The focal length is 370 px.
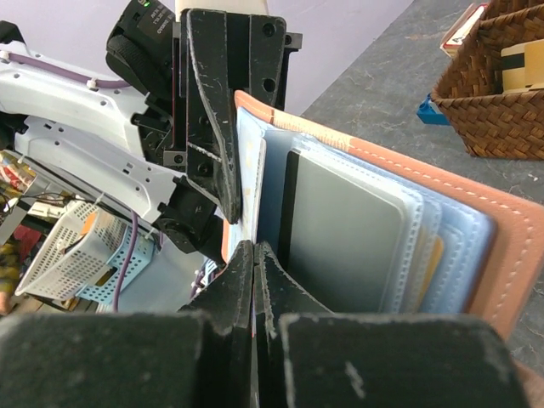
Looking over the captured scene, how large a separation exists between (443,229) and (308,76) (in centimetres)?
72.2

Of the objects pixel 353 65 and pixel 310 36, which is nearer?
pixel 353 65

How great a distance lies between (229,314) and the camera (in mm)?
77

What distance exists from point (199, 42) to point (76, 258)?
0.739 meters

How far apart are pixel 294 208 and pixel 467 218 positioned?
0.059 meters

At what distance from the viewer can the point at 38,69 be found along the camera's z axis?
14.23 inches

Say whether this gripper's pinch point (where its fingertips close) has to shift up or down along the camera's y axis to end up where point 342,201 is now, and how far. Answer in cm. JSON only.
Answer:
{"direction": "up", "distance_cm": 1.8}

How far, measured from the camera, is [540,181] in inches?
11.83

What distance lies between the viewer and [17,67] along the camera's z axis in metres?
0.356

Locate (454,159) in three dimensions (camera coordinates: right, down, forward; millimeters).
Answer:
(184, -45, 378)

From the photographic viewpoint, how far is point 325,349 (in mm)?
32

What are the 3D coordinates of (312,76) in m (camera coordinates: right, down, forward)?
(0.083, -0.262, 0.762)

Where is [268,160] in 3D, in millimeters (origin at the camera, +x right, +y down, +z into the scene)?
(-2, -16, 136)

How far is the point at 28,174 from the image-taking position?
0.753 meters

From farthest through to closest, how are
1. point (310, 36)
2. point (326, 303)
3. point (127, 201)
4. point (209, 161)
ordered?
point (310, 36), point (127, 201), point (209, 161), point (326, 303)

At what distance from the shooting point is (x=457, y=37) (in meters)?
0.454

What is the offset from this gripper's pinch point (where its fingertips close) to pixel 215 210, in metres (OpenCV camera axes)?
(-0.078, -0.008, 0.402)

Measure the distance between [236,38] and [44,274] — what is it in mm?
810

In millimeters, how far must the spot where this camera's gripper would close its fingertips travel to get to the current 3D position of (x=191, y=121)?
109

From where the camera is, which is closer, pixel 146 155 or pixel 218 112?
pixel 218 112

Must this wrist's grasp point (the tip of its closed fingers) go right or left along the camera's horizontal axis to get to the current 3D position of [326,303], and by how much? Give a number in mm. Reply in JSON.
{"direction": "right", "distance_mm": 25}

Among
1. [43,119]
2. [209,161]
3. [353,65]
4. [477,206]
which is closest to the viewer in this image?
[477,206]

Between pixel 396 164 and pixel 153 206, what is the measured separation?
41.8 centimetres

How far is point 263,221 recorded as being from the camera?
0.146 metres

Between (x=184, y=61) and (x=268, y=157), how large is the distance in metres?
0.118

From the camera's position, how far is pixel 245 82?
0.210 metres

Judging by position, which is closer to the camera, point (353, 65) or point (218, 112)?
point (218, 112)
